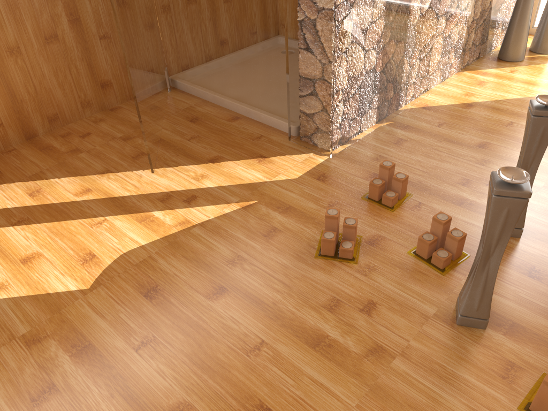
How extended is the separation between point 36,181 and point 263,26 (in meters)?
1.84

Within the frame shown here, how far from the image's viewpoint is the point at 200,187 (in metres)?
1.92

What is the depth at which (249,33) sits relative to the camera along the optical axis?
310cm

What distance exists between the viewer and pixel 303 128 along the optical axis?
6.86ft

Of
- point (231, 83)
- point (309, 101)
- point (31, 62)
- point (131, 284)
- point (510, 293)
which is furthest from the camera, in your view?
point (231, 83)

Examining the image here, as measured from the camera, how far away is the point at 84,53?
2.36 m

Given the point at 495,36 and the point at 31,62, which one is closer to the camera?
the point at 31,62

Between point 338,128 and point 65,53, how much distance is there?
4.51ft

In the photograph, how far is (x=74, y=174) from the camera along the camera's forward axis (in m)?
2.05

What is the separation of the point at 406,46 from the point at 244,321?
1.49 metres

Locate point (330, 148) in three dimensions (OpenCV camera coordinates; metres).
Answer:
(0.24, -0.24, 2.03)

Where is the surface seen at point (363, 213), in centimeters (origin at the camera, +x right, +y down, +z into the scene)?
(33, 3, 173)

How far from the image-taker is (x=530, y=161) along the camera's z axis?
1436 mm

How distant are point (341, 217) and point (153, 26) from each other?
1419mm

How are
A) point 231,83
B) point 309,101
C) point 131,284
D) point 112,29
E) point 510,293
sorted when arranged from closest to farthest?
point 510,293, point 131,284, point 309,101, point 112,29, point 231,83

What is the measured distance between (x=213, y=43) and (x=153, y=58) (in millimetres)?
727

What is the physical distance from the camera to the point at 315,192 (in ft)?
6.08

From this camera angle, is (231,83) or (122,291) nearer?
(122,291)

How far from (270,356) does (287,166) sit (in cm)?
95

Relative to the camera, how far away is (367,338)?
1.29m

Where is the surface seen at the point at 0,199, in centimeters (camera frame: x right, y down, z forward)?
(-111, -2, 192)

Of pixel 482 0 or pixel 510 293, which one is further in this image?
pixel 482 0

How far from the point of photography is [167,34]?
2.66m
